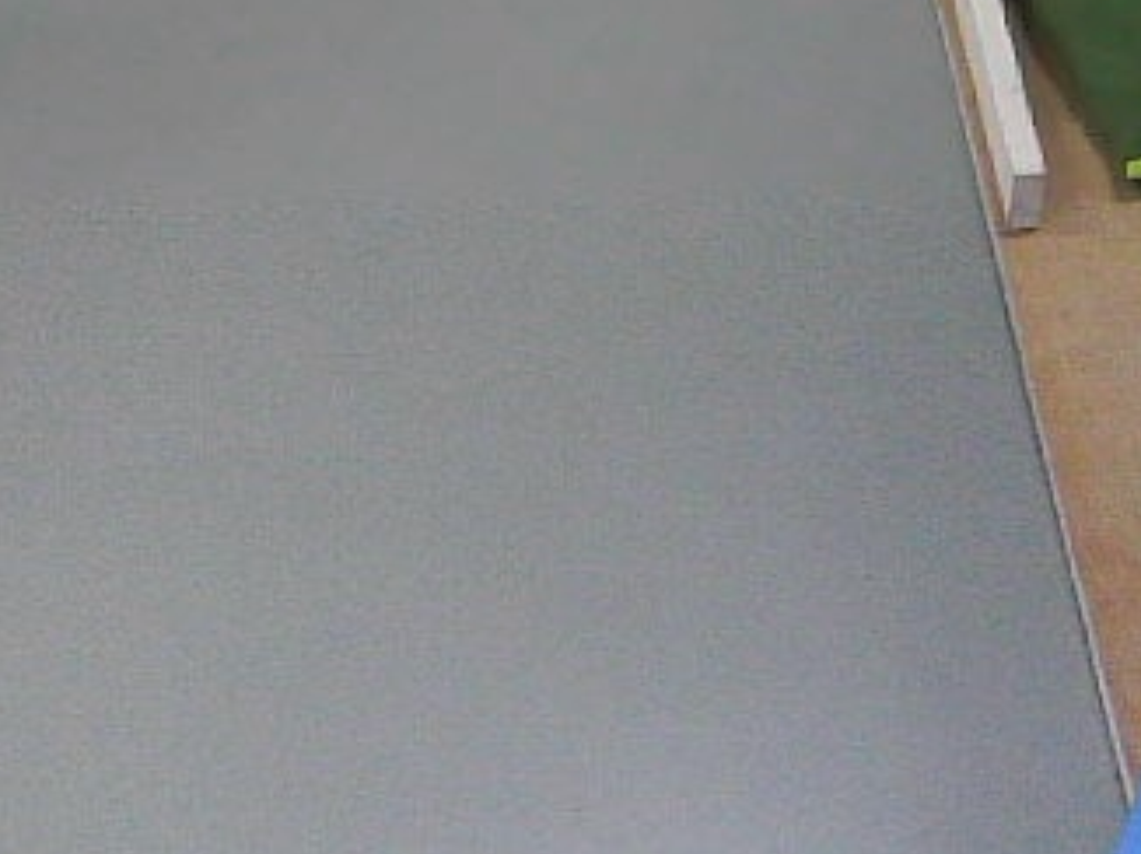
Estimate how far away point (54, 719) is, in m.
1.461
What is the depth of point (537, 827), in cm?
137.5
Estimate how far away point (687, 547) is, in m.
1.544
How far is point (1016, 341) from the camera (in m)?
1.679
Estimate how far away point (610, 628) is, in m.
1.490
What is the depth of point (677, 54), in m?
1.949
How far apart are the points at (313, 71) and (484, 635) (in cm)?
79.5
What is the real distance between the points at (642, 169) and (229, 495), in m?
0.564
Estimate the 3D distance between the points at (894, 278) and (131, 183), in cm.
83.0
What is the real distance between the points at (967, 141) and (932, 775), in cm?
73.9
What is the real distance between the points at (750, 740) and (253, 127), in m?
0.909
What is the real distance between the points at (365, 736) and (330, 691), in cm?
4.9
